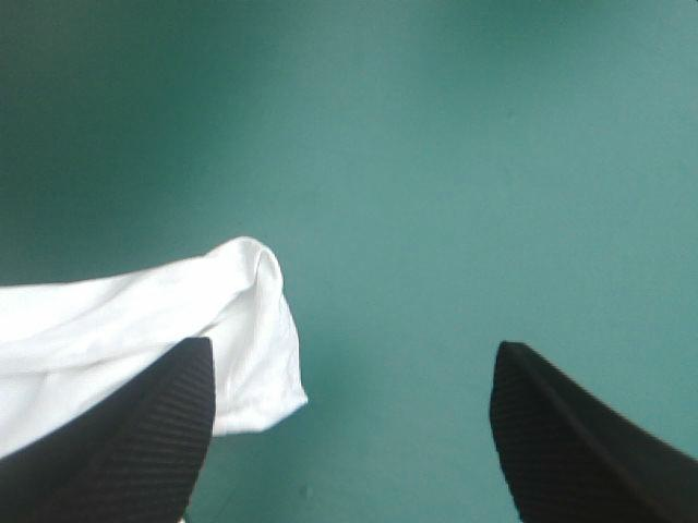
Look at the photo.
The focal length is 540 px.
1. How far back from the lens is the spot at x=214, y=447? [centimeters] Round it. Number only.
27
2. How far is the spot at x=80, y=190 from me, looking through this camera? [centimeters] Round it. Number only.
29
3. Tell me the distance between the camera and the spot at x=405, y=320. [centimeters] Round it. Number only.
30
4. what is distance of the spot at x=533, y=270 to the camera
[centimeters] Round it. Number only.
31
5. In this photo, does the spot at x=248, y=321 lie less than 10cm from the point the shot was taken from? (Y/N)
N
